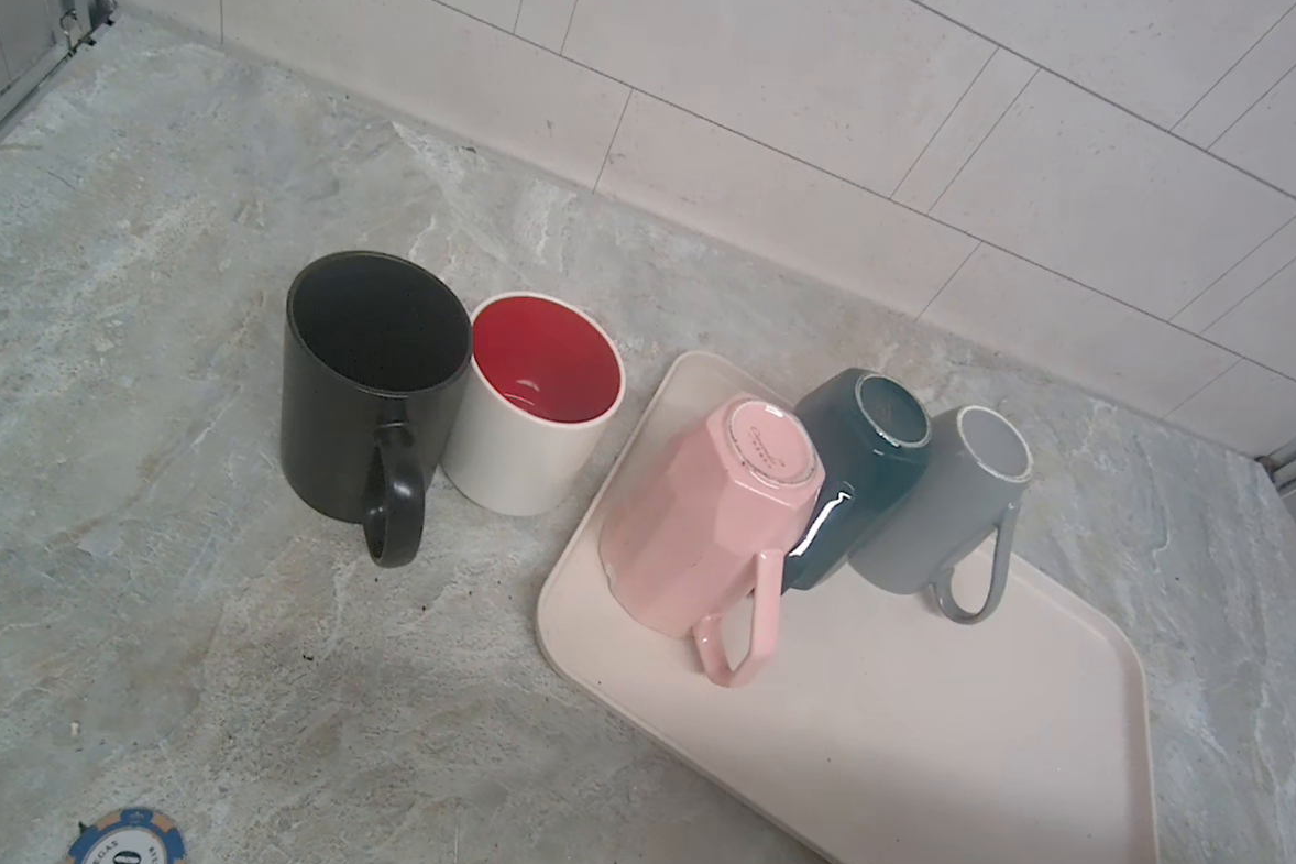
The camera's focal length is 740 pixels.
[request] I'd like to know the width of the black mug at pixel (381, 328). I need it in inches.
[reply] Approximately 3.1 in
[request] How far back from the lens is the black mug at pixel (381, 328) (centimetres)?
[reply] Approximately 36.6 cm
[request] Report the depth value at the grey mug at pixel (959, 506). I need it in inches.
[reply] Approximately 16.6 in
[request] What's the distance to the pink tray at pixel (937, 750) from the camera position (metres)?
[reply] Approximately 0.427 m
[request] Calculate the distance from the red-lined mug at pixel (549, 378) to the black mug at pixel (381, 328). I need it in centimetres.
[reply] Approximately 10.0 cm
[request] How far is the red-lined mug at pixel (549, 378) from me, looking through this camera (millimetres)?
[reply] Approximately 423 mm
